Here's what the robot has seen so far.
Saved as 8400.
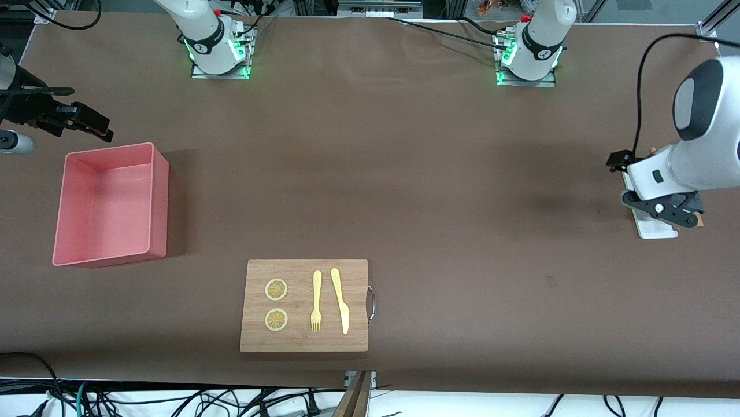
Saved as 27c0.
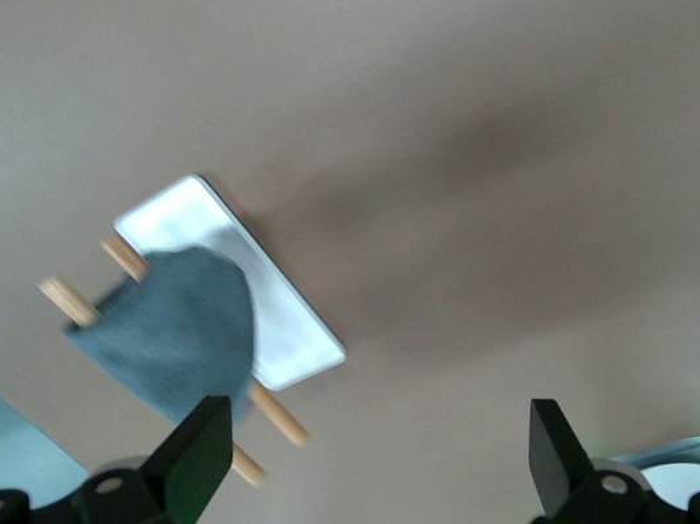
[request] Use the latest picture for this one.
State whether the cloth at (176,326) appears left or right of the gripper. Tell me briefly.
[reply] For the cloth at (176,326), it's left.
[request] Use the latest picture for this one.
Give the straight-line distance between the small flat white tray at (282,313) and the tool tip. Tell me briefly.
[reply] About 15.0 in.
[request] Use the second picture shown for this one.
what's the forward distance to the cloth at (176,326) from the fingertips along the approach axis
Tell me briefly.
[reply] Estimated 8.6 in.
